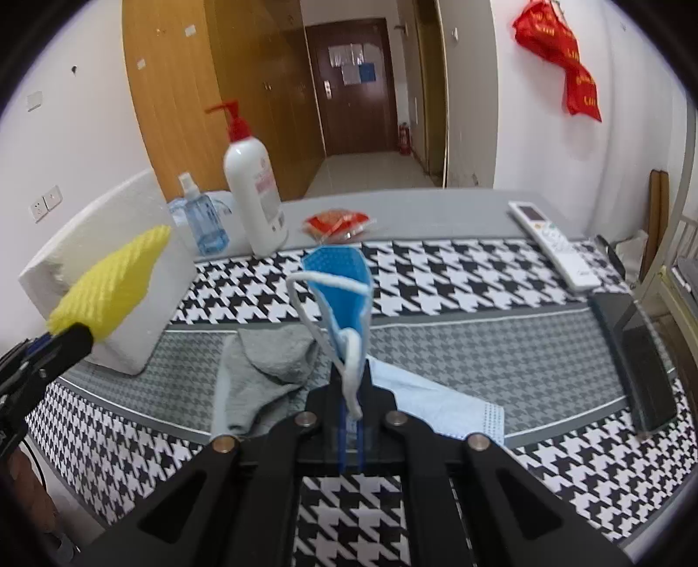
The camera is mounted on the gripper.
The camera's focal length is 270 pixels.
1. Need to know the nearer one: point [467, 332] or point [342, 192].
Point [467, 332] is closer to the camera.
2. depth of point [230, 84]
I'd estimate 0.97 m.
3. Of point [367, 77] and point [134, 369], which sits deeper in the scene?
Point [367, 77] sits farther back.
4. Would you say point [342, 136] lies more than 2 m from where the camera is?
yes
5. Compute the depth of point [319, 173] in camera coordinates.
It's roughly 2.88 m from the lens.
